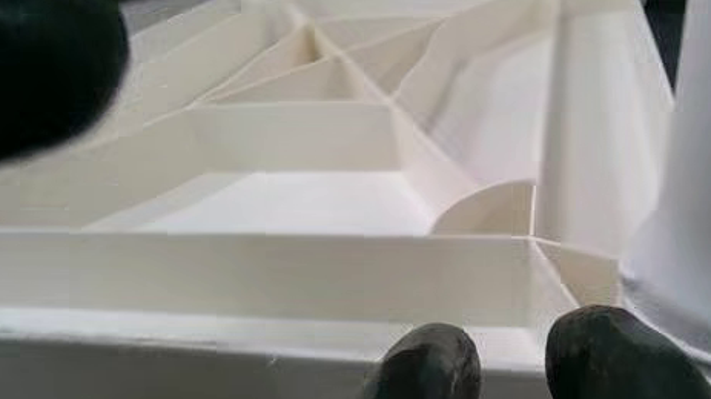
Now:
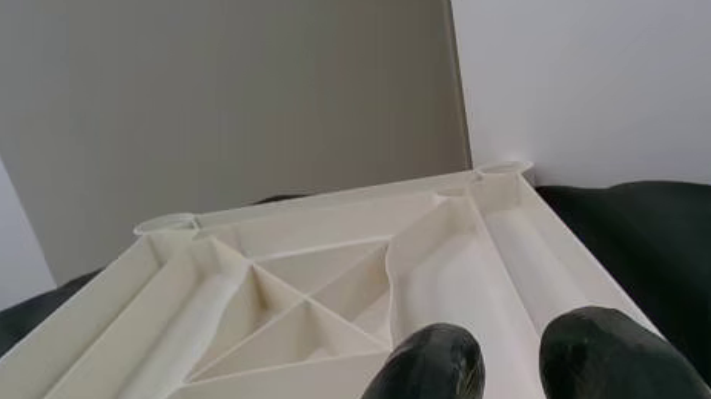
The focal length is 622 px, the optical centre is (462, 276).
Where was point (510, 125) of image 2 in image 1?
out of view
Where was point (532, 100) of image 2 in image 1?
out of view
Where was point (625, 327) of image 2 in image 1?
on the gripper
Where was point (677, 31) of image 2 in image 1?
out of view
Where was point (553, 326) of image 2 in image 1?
on the gripper
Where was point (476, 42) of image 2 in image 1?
out of view
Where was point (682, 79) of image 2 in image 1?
out of view
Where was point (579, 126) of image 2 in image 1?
out of view
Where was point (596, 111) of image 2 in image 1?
out of view
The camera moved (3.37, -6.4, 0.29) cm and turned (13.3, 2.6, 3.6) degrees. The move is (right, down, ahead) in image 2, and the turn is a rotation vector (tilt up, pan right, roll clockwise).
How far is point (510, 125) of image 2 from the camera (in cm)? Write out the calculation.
Match in image 1: out of view, so can't triangulate
Depth by eye ≈ 57.7 cm
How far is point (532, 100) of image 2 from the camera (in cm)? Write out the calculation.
Match in image 1: out of view, so can't triangulate
Depth by eye ≈ 56.3 cm
